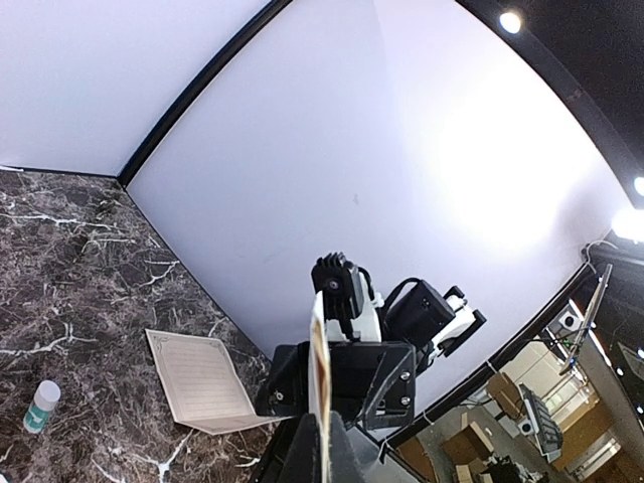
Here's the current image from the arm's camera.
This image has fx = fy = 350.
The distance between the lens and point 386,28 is 71.8 centimetres.
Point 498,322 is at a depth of 71.4 centimetres.
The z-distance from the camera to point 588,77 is 166.1 centimetres.
